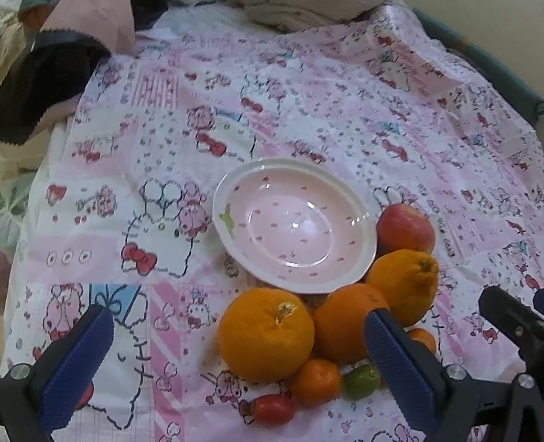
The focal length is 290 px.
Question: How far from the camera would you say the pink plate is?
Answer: 36.3 centimetres, roughly.

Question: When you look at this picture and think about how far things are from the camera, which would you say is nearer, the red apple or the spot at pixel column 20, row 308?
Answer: That's the spot at pixel column 20, row 308.

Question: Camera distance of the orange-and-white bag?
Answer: I don't see any orange-and-white bag in this image.

